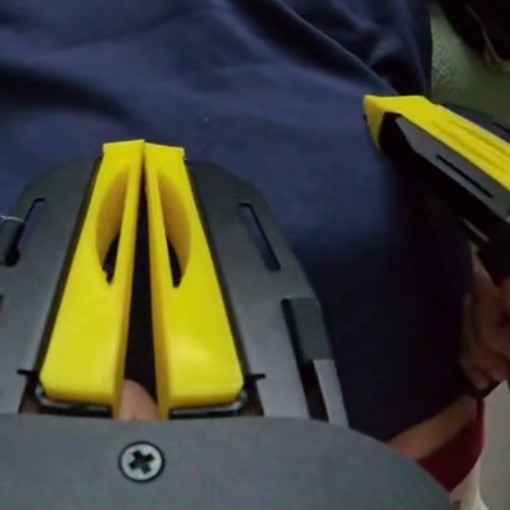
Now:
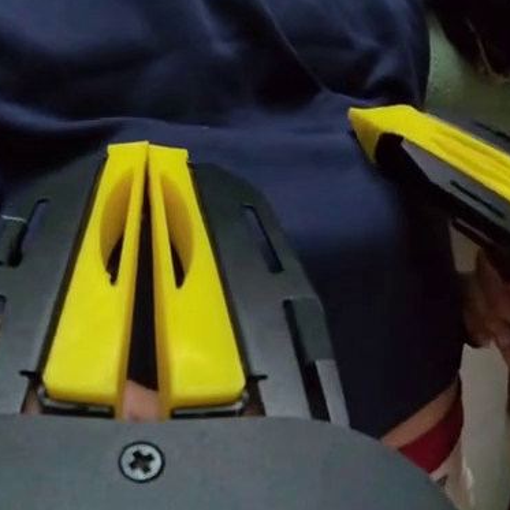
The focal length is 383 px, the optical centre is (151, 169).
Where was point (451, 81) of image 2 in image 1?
[458, 69]
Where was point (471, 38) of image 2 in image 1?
[475, 27]
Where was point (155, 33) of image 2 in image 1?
[156, 8]
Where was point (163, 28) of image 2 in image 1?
[164, 4]
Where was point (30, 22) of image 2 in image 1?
out of view
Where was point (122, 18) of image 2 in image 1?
out of view
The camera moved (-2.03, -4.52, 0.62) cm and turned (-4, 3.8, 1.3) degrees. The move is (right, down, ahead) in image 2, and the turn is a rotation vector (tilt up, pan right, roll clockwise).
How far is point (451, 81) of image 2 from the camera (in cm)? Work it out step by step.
In image 1: (458, 69)
Lens distortion: too large to triangulate
Depth by eye ≈ 35.4 cm
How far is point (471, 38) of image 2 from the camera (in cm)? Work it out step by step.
In image 1: (475, 27)
Lens distortion: too large to triangulate
Depth by eye ≈ 33.7 cm
